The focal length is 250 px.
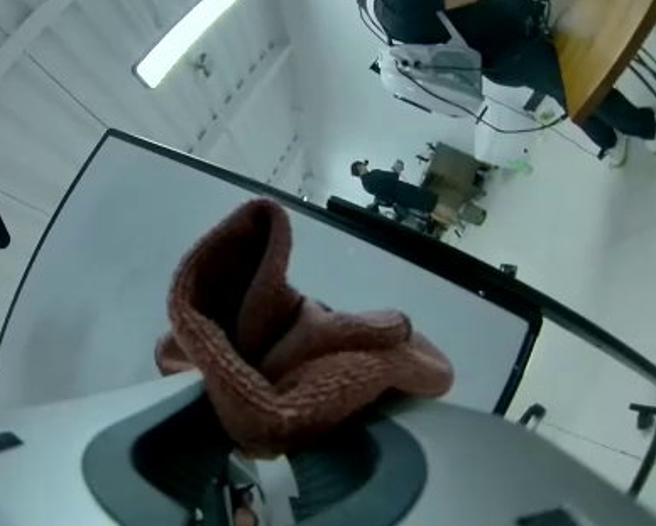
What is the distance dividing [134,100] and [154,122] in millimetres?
253

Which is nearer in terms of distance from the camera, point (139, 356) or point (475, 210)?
point (139, 356)

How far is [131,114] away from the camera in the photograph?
48.19 inches

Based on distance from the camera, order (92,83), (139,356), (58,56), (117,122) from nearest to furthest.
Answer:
(139,356)
(58,56)
(92,83)
(117,122)

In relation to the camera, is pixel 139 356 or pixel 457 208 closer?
pixel 139 356

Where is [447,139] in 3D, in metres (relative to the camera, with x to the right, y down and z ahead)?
(1.445, -1.371, 2.778)

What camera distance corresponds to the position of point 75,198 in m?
0.37

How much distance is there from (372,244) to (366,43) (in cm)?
266.7

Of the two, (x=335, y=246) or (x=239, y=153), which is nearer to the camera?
(x=335, y=246)

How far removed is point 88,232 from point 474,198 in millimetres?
3403

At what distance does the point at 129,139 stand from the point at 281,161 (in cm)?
360.7

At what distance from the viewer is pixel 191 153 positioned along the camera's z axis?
6.418ft

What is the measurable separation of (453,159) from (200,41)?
291.1 centimetres

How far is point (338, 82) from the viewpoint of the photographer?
2577 millimetres

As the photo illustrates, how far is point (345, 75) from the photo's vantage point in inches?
96.78

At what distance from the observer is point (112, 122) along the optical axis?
44.29 inches

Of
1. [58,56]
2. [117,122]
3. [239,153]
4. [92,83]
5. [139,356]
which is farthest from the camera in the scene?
[239,153]

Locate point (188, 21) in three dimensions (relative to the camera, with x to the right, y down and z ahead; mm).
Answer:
(-733, -1438, 958)

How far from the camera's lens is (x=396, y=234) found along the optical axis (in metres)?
0.34

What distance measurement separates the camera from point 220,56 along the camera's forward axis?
5.546 feet

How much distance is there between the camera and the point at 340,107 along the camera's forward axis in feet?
9.71

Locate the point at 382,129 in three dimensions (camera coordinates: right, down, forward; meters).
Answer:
(0.757, -1.650, 3.040)

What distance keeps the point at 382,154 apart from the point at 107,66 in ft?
11.04
